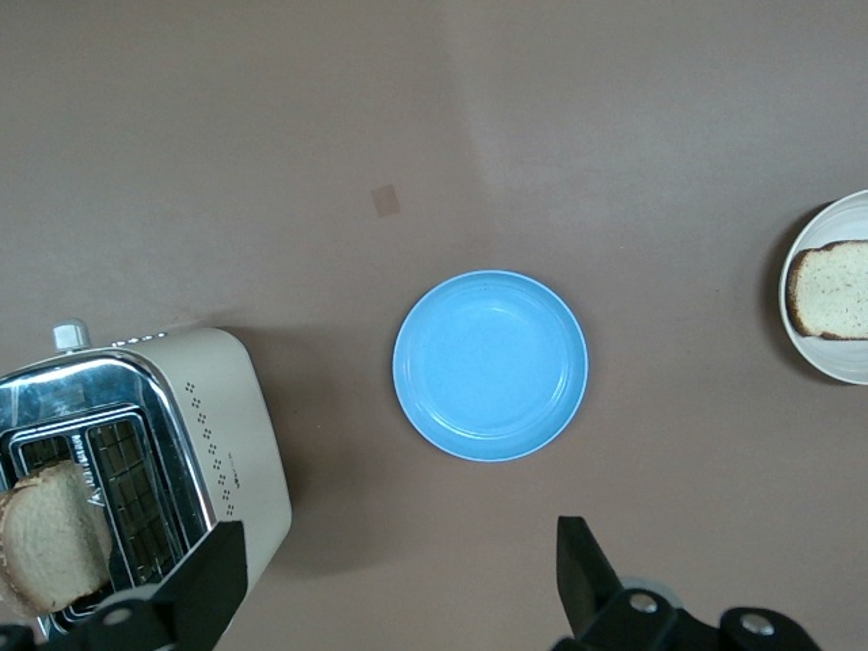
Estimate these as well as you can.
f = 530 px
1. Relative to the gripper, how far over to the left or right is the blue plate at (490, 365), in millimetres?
right by 64
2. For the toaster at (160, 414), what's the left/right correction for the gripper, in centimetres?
left by 19.3
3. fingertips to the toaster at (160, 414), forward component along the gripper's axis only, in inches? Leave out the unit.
8.5
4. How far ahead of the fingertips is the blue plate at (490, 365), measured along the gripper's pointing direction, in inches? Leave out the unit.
15.2
